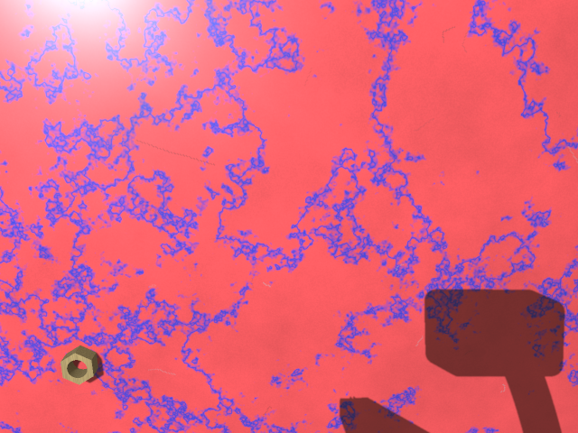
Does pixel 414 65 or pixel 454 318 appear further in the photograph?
pixel 454 318

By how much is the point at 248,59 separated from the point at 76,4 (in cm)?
8.2

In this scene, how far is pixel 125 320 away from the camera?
245 millimetres

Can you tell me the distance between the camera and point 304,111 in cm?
22.9

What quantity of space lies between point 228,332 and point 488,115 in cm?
17.2

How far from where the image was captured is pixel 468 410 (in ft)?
0.907

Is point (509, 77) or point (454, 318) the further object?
point (454, 318)

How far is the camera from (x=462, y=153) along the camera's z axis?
242 mm

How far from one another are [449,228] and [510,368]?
9.2cm

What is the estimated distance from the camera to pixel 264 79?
0.224 metres

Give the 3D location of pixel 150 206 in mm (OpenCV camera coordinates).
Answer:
(-70, -5, 232)

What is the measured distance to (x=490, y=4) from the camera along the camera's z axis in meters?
0.226

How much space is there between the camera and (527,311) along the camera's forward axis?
0.265 meters

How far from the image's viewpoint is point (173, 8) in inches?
8.37

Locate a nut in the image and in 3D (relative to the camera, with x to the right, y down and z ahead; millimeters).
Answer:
[76,372], at (-114, 83, 245)

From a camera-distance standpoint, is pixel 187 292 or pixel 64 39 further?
pixel 187 292

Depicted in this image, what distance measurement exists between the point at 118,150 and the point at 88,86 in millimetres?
32

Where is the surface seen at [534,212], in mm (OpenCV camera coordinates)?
(126, -2, 252)
